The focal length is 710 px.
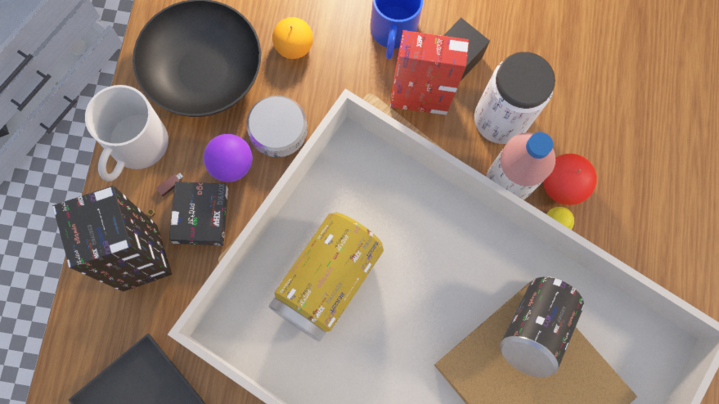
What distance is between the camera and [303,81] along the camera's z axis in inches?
41.58

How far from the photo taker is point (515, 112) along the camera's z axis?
0.920m

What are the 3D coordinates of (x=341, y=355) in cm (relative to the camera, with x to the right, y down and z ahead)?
(-2.4, 20.7, 95.4)

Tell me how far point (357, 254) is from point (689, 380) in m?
0.463

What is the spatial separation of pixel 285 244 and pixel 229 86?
252mm

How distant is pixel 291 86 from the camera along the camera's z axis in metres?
1.053

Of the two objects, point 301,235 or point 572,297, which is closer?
point 572,297

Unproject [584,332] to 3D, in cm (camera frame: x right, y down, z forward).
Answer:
(30.9, 17.9, 97.3)

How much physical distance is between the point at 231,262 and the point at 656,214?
60.5 centimetres

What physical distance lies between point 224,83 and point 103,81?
100.6cm

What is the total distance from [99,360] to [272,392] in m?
0.236

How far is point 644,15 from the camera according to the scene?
1.103m

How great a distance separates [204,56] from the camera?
1057mm

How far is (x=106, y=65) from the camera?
192.3cm

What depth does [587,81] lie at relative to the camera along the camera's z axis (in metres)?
1.071

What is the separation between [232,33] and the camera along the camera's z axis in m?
1.053

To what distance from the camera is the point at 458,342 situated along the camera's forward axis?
3.163 feet

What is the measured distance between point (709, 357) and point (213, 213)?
0.678m

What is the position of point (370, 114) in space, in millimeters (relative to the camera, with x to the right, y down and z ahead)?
(15, -121, 974)

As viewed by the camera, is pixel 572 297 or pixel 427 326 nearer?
pixel 572 297
